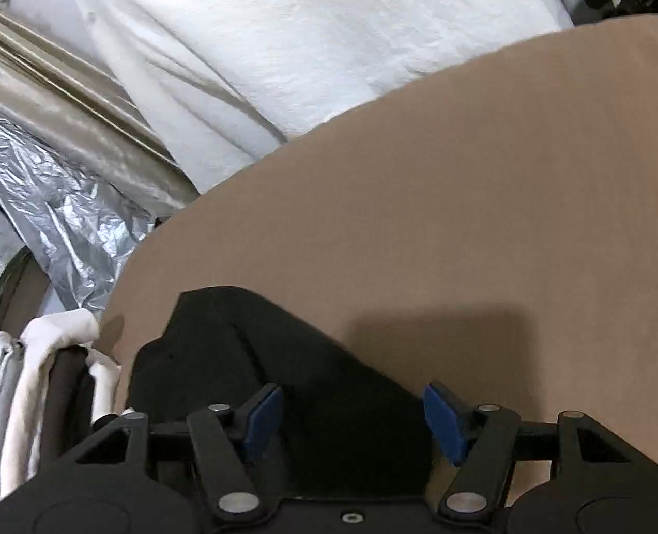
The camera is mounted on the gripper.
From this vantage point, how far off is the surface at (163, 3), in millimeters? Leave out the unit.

484

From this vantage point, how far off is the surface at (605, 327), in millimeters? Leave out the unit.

138

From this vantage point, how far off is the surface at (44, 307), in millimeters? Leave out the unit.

1019

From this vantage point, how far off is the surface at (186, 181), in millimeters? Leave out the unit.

1205

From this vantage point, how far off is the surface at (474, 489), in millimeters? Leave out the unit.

55

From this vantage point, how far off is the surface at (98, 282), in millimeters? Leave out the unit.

1095

